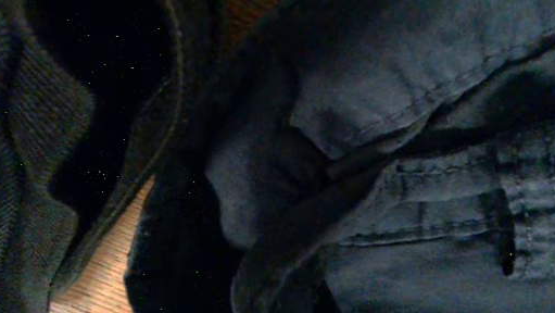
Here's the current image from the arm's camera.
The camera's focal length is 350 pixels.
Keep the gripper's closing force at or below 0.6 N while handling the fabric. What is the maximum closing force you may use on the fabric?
The maximum closing force is 0.6 N.

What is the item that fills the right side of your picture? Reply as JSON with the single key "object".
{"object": "dark garment"}

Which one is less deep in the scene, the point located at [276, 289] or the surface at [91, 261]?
The point located at [276, 289].

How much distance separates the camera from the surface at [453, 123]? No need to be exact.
8 cm.

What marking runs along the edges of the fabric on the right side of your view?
Lines of stitching run along the fabric's edges.

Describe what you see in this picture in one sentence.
A dim close-up shows dark, crumpled garments with visible stitching lying on a brown wood-like surface.

